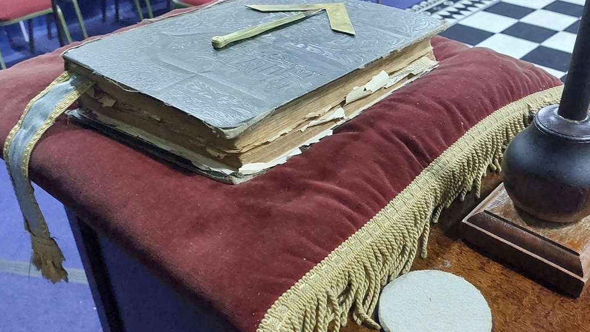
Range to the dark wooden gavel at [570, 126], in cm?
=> It's roughly 69.5 centimetres from the lens.
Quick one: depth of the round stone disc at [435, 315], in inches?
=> About 26.9 inches from the camera.
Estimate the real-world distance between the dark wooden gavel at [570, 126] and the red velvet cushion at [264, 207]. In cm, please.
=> The distance is about 25.8 centimetres.
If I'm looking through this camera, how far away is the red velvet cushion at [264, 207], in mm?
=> Looks like 693 millimetres.
